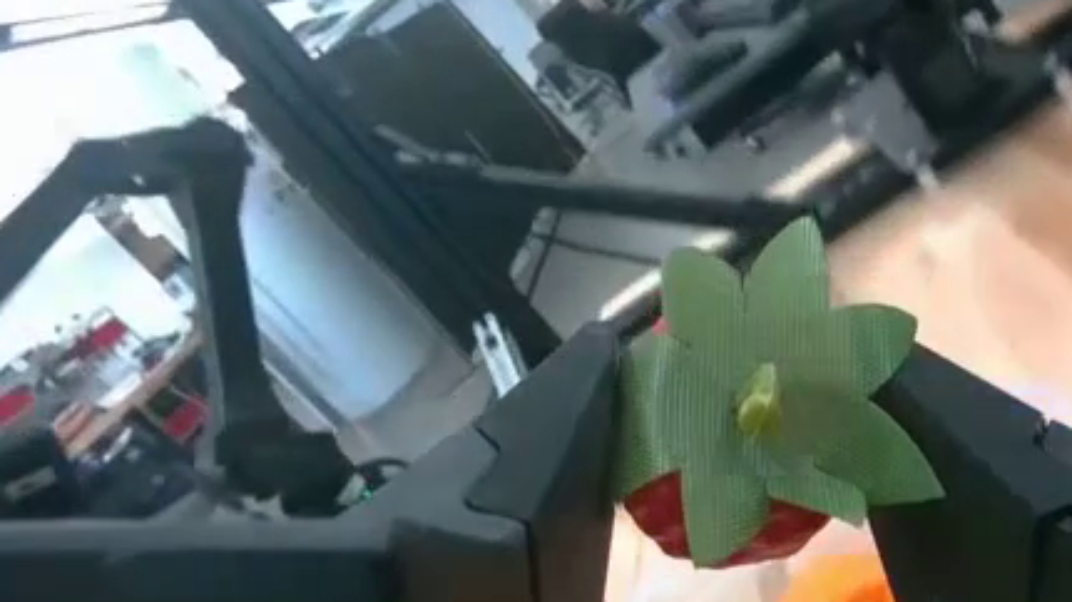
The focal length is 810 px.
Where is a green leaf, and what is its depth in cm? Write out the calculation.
Pixel: (705, 302)
Opposite edges: (702, 252), (702, 347)
Span in pixels = 347 − 252 = 95 px
True span ≈ 1.1 cm
Depth = focal length × true span ÷ span in pixels = 810 × 1.1 ÷ 95 = 9.4 cm
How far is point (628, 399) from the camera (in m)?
0.091
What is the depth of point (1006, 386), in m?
0.358
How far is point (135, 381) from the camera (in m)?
3.573
